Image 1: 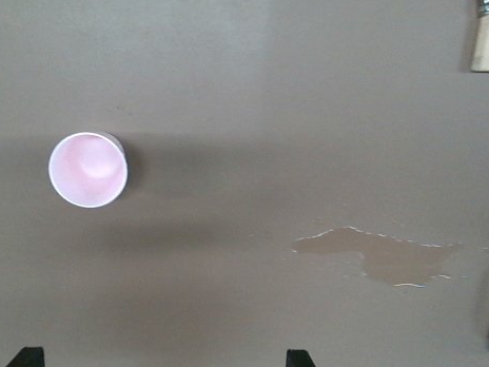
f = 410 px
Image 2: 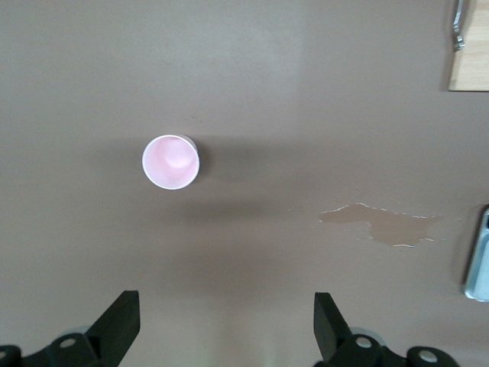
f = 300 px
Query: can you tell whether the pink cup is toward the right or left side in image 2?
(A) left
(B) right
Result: A
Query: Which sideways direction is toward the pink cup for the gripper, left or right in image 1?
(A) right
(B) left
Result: B
